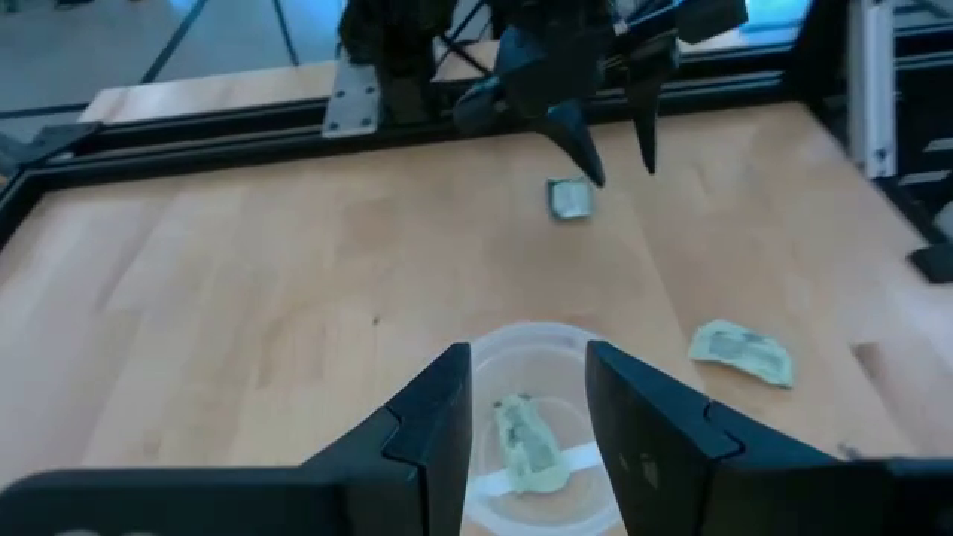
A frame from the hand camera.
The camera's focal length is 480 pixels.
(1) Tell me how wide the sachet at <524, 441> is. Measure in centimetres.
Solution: approx. 2.8 cm
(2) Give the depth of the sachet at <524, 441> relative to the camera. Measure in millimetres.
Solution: approx. 255 mm
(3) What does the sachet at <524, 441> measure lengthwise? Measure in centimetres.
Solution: approx. 5.0 cm
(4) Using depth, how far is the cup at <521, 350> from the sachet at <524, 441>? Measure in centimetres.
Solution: approx. 4.8 cm
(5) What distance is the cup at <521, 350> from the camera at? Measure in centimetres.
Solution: approx. 25.7 cm
